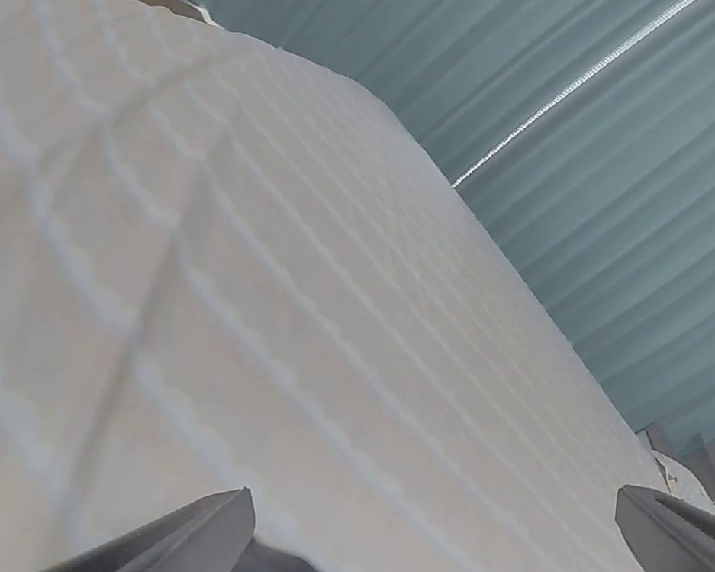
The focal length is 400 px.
- Is it the surface at (276, 33) or the surface at (559, 322) that's closer to the camera?
- Closer: the surface at (559, 322)
- Who is nearer to the camera, the surface at (664, 544) or the surface at (626, 101)?
- The nearer one is the surface at (664, 544).
- Work out how far the surface at (386, 279) is from the camera's viewpoint. (in millimetres)
- About 467 mm.
- Would you say the surface at (380, 56) sits under 1000 mm away from the camera?
- no
- Work out how far the surface at (78, 346) is from the camera's viewpoint. (in millimetres)
- 184 mm or so.
